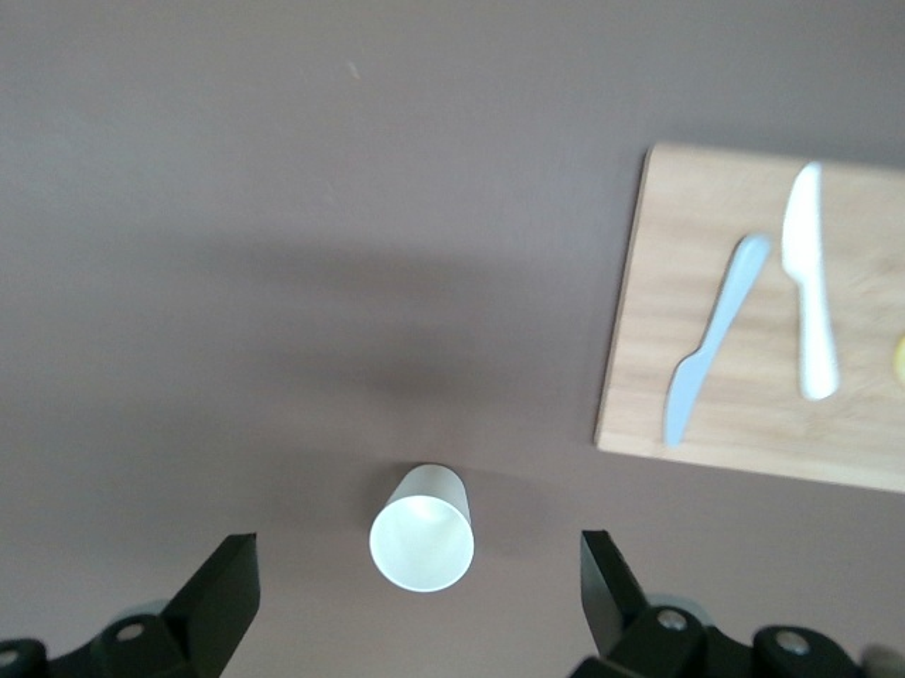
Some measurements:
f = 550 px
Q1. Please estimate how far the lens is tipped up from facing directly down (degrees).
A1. about 11 deg

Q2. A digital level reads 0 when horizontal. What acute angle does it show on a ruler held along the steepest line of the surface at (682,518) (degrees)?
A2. about 0 deg

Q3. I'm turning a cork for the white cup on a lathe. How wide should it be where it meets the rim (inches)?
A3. about 2.8 inches

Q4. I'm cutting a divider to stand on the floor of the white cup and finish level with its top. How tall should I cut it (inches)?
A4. about 2.8 inches

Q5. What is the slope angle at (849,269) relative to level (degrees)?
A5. about 1 deg

